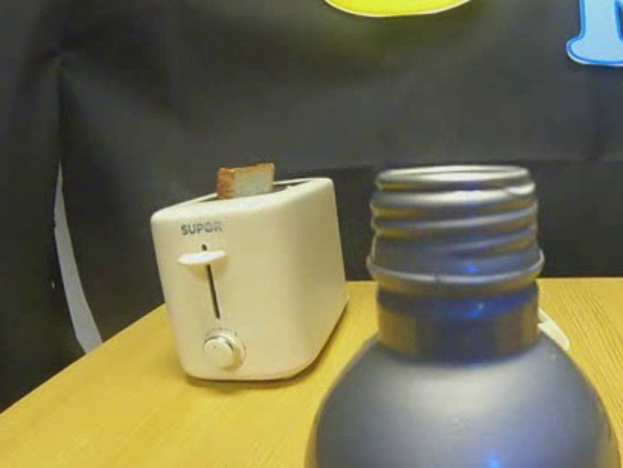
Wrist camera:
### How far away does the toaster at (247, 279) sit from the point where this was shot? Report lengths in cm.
36.3

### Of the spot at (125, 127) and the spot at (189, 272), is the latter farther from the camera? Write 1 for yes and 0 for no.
0

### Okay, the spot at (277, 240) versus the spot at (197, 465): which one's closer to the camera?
spot at (197, 465)

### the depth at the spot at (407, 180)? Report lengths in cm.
8.5

